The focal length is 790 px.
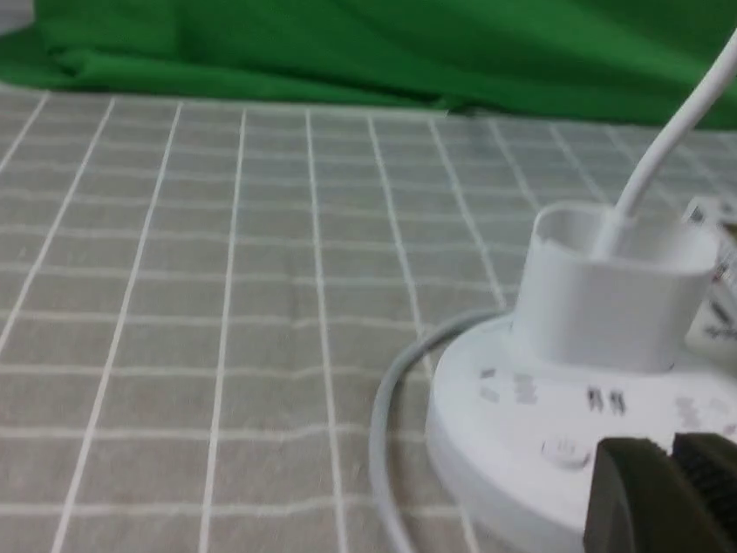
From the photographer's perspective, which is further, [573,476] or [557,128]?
[557,128]

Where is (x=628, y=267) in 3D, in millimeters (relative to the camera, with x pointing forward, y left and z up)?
(296, -97, 3)

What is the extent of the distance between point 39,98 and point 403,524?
445 mm

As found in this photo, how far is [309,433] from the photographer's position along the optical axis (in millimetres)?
316

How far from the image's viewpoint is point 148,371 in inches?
13.38

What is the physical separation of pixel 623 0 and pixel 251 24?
28.5 cm

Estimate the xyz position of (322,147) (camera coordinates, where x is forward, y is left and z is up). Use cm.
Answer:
(55.7, 3.3, 9.1)

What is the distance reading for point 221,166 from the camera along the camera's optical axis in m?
0.515

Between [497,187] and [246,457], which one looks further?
[497,187]

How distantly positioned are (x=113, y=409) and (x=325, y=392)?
0.087m

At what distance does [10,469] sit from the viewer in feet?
0.942

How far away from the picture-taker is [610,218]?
0.321 m

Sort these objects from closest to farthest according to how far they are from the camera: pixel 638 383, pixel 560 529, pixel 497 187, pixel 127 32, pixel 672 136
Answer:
1. pixel 560 529
2. pixel 672 136
3. pixel 638 383
4. pixel 497 187
5. pixel 127 32

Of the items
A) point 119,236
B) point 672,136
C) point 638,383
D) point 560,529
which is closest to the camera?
point 560,529

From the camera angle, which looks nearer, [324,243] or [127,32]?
[324,243]

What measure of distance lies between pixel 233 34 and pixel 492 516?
0.465 m

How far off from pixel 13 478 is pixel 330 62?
0.439 m

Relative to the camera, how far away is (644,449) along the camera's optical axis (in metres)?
0.109

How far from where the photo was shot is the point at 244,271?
41.3 cm

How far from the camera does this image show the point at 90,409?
317 mm

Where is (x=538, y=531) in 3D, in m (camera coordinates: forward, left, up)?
(0.264, -0.057, -0.086)

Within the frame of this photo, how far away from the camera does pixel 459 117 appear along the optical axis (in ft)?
2.056

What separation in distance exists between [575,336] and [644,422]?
0.138ft
